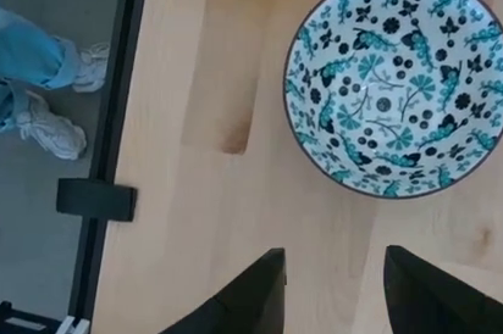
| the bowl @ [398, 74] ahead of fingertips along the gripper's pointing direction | 6.5 inches |
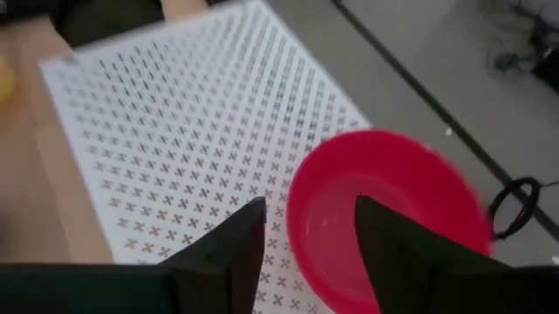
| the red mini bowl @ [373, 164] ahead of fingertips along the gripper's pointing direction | 3.9 inches |
